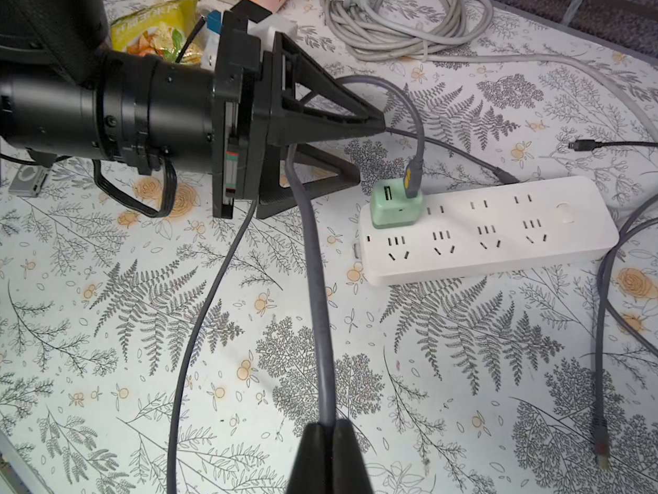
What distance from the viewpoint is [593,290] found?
33.5 centimetres

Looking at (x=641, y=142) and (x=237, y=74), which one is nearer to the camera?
(x=237, y=74)

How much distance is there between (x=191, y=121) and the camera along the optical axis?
19.1 cm

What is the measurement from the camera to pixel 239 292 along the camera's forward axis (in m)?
0.35

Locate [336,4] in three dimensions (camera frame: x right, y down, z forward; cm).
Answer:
(1.0, -30.6, 47.1)

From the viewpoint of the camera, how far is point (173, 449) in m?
0.30

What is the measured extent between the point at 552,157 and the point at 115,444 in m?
0.51

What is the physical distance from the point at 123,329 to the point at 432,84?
0.43 metres

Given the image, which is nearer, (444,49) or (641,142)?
(641,142)

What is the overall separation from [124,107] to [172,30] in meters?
0.33

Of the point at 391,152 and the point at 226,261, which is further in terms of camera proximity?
the point at 391,152

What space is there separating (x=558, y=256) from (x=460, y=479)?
19.7 centimetres

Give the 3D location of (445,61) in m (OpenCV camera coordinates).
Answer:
(0.146, -0.219, 0.445)

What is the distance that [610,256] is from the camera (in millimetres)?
330

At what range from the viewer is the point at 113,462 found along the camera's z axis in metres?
0.30

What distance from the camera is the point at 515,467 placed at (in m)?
0.28

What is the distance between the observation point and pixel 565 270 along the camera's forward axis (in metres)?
0.34

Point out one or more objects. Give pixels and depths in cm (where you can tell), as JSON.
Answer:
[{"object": "grey cable", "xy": [314, 278]}, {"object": "power strip", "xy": [567, 244], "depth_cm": 32.2}, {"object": "green charger", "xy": [392, 207], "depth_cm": 30.8}]
